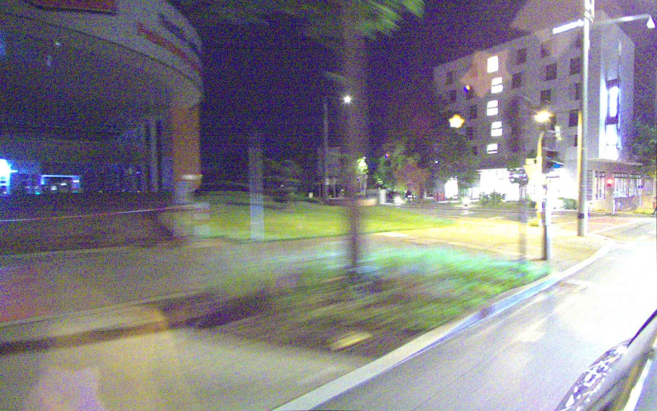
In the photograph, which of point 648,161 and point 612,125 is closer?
point 612,125

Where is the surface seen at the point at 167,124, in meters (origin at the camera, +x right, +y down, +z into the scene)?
(-18.71, -8.83, 40.48)

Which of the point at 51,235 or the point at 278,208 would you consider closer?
the point at 51,235

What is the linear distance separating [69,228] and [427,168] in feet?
112

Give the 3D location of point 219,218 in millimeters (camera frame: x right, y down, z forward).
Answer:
(-3788, 595, 12284)

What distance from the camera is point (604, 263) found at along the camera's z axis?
8308 millimetres

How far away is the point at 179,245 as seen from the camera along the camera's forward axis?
8177mm

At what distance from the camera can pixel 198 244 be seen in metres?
8.39

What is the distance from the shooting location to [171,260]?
6576 millimetres

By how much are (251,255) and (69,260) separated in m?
3.33

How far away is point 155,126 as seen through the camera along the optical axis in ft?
157

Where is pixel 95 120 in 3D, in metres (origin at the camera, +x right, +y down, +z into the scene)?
(-32.19, -10.98, 47.86)

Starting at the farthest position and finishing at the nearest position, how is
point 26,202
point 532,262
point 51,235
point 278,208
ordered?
1. point 26,202
2. point 278,208
3. point 51,235
4. point 532,262

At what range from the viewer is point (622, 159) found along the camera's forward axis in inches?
1751

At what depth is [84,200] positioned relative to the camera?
740 inches

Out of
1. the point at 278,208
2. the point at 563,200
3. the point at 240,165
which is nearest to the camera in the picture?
the point at 278,208

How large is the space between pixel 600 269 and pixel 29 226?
14.9 metres

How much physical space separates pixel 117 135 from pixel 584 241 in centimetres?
6766

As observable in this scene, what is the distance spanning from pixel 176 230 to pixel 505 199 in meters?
40.9

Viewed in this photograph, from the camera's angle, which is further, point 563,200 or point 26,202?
point 563,200

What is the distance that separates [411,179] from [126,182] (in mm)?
46887

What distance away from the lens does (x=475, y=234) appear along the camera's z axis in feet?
41.0

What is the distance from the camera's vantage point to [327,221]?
1359 centimetres
